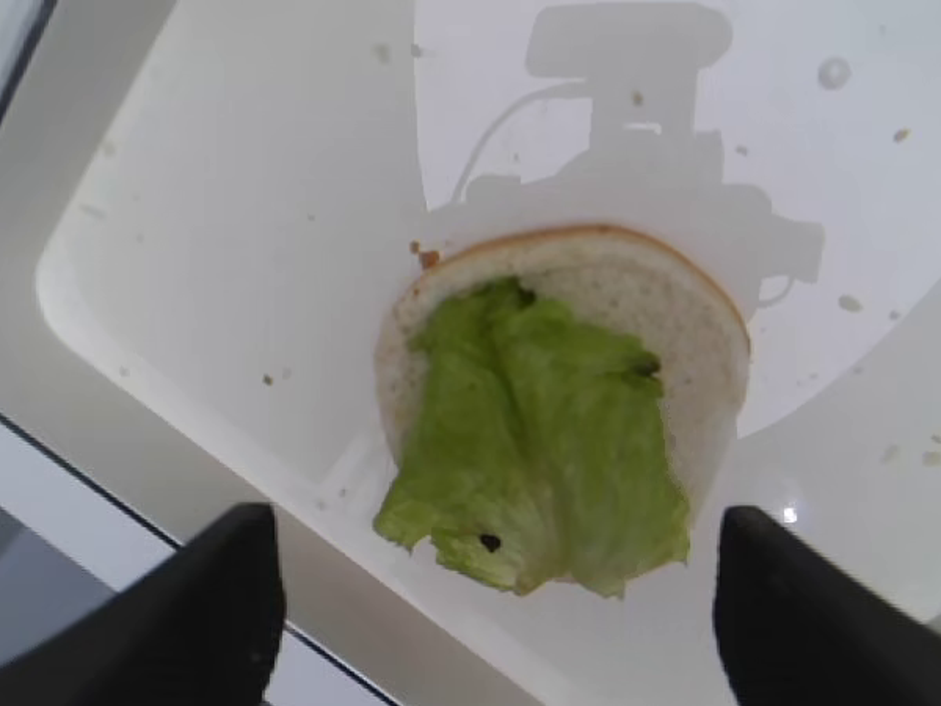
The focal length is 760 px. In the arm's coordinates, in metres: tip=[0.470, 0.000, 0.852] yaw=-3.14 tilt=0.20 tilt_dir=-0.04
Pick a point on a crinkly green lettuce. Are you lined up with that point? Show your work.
Crinkly green lettuce: at (537, 438)
Where the gripper would land: (542, 429)
Gap right in the picture ≈ -0.001 m
Gap up in the picture ≈ -0.003 m
Picture right, in the arm's axes = (cos(yaw), sin(yaw)) = (cos(-3.14), sin(-3.14)) = (-1.000, -0.002)
Picture up, in the arm's axes = (-sin(yaw), cos(yaw)) = (0.002, -1.000)
Move = gap right * picture right + gap up * picture up = -0.001 * (-1.000, -0.002) + (-0.003) * (0.002, -1.000) = (0.001, 0.003) m
Target = tip + move = (0.470, 0.000) + (0.001, 0.003) = (0.471, 0.003) m
Distance to move = sqrt(0.001^2 + 0.003^2) = 0.003 m
Lined up (within 0.02 m)? 0.003 < 0.02, so yes
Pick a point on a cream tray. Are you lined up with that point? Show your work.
Cream tray: at (231, 234)
Where the gripper would land: (542, 429)
Gap right in the picture ≈ -0.081 m
Gap up in the picture ≈ 0.032 m
Picture right, in the arm's axes = (cos(yaw), sin(yaw)) = (cos(-3.14), sin(-3.14)) = (-1.000, -0.002)
Picture up, in the arm's axes = (-sin(yaw), cos(yaw)) = (0.002, -1.000)
Move = gap right * picture right + gap up * picture up = -0.081 * (-1.000, -0.002) + 0.032 * (0.002, -1.000) = (0.081, -0.032) m
Target = tip + move = (0.470, 0.000) + (0.081, -0.032) = (0.551, -0.032) m
Distance to move = sqrt(0.081^2 + (-0.032)^2) = 0.087 m
Lined up (within 0.02 m)? 0.087 >= 0.02, so no
